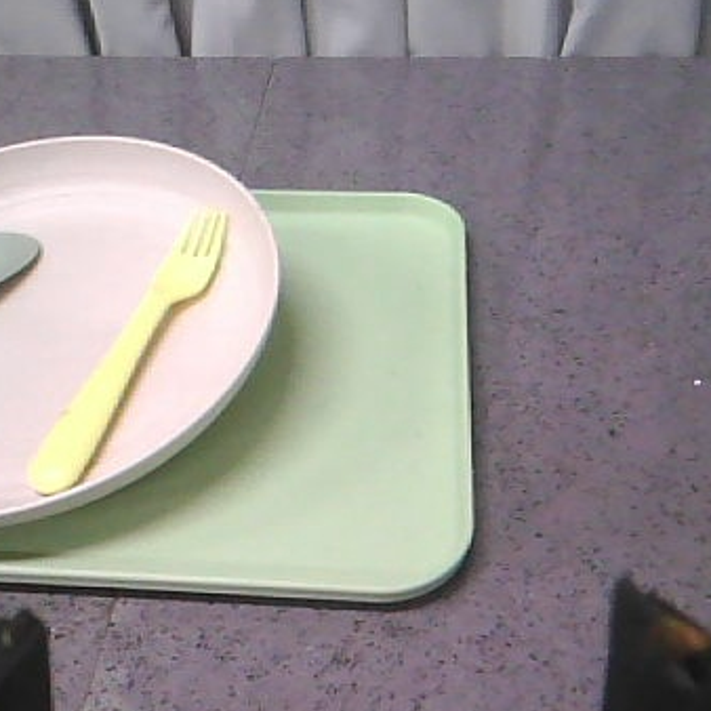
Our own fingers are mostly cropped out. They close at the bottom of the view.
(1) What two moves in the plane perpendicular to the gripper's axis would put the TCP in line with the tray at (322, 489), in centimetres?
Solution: 0.4 centimetres to the right, then 10.5 centimetres down
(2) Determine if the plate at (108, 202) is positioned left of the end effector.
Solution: Yep
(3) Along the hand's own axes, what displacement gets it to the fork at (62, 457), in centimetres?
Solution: 10.2 centimetres to the left, then 9.9 centimetres down, then 28.9 centimetres forward
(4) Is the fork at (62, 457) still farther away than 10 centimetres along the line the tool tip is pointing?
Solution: Yep
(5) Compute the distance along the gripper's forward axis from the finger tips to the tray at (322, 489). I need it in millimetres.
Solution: 273 millimetres
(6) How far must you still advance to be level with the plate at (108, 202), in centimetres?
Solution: 43.1 centimetres
